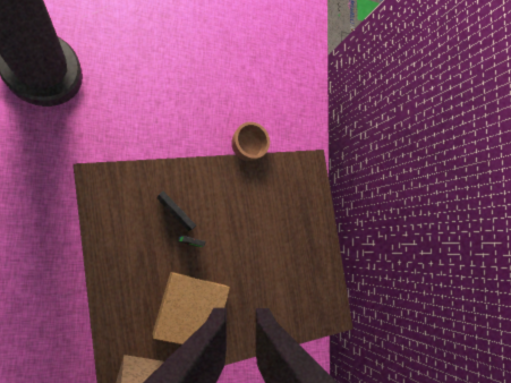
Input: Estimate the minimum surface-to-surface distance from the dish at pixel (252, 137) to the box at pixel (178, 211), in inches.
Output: 4.7
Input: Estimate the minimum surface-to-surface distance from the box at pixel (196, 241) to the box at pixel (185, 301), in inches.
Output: 1.6
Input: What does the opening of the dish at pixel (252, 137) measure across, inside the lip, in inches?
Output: 1.8
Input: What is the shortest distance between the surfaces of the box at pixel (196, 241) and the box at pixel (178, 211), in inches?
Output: 0.4
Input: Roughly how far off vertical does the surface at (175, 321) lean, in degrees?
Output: 90
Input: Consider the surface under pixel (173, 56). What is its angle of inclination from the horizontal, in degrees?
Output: 0
